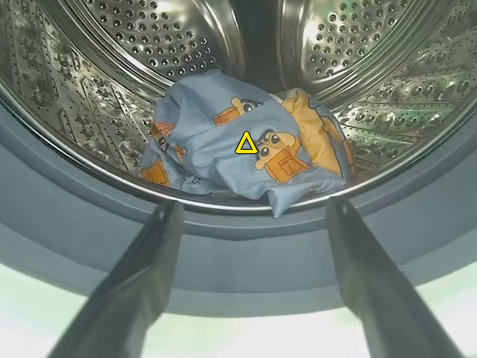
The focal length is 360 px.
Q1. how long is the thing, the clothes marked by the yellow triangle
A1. I make the clothes marked by the yellow triangle about 0.168 m.

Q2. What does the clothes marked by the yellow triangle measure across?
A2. About 0.091 m, judging by the image.

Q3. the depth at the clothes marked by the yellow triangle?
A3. It's roughly 0.282 m from the lens.

